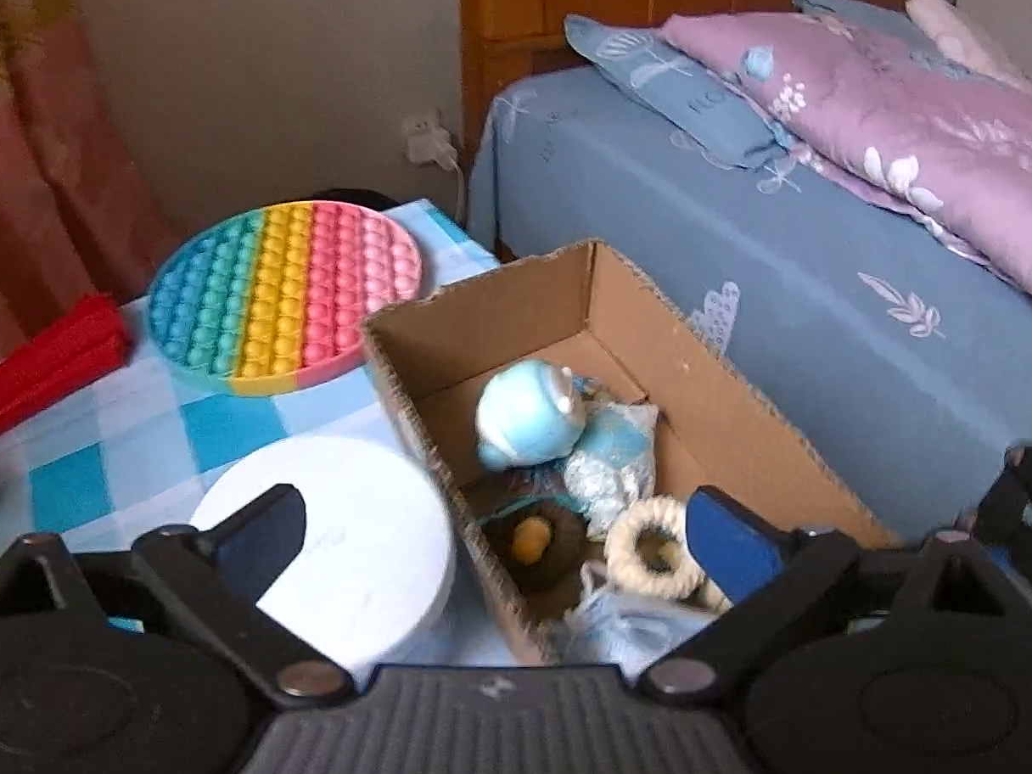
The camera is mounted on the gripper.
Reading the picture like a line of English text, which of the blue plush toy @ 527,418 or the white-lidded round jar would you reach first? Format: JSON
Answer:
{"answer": "the white-lidded round jar"}
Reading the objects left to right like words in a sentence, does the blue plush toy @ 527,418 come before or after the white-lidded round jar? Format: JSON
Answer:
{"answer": "after"}
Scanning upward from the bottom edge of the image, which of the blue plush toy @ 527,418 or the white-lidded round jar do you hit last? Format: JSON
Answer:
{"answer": "the blue plush toy"}
